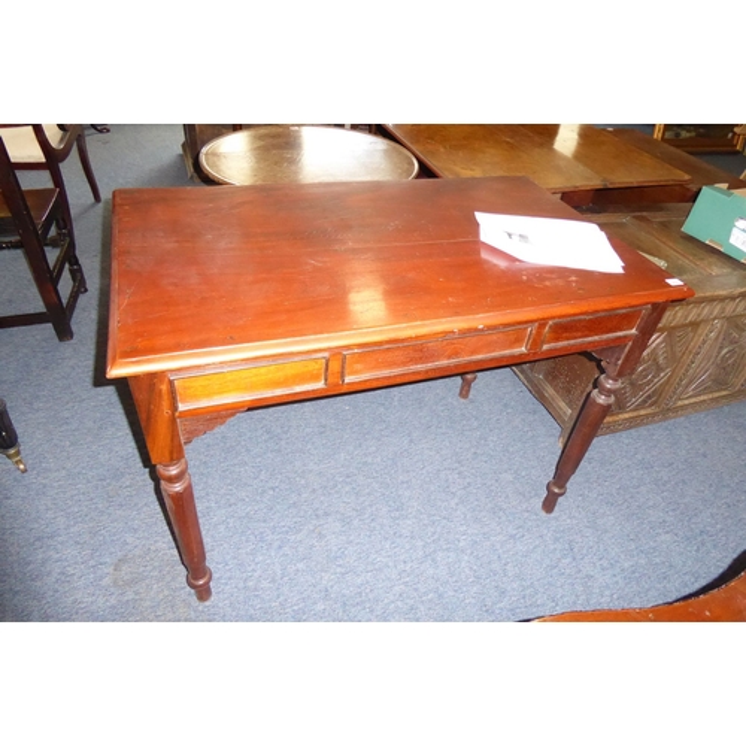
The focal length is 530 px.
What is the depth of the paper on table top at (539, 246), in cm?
130.0
